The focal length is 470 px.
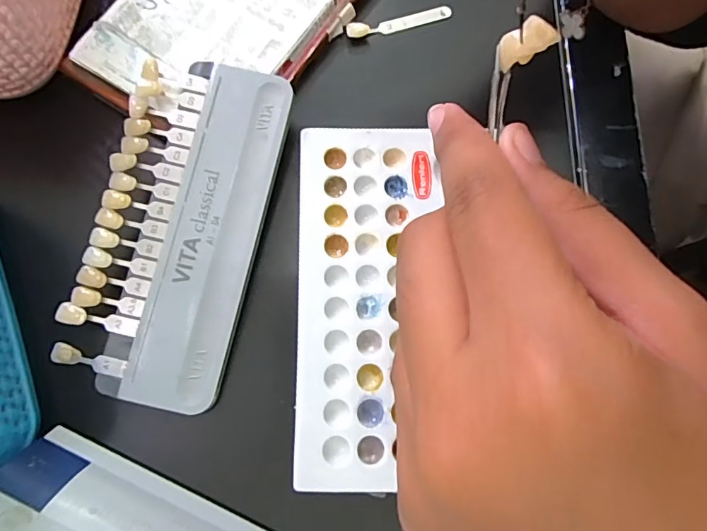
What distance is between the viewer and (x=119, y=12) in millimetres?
224

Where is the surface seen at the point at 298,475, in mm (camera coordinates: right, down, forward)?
(-21, 79, 179)

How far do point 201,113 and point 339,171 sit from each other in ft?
0.213

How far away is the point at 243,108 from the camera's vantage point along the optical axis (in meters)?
0.208

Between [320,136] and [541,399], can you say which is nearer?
[541,399]

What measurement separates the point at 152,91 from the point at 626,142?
0.720 ft

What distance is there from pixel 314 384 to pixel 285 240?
0.230ft

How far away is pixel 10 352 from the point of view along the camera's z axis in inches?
7.33

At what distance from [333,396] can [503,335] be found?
0.120m

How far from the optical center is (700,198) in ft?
1.175

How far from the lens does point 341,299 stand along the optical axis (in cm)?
19.8

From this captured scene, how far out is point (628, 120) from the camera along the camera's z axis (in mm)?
230

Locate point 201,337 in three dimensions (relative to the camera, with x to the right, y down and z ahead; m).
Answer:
(-0.062, 0.029, 0.194)

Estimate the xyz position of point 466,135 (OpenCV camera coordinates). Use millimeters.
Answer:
(27, -31, 114)

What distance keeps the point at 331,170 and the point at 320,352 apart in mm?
80

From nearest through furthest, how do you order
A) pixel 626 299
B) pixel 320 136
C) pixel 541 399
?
pixel 541 399, pixel 626 299, pixel 320 136

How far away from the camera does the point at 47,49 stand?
0.212m

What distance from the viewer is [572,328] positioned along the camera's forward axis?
7.5cm

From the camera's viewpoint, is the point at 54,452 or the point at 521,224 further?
the point at 54,452

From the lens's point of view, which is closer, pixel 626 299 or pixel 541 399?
pixel 541 399

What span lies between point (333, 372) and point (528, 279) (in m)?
0.122

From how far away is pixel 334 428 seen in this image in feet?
0.603

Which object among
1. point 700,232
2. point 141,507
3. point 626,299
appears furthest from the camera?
point 700,232
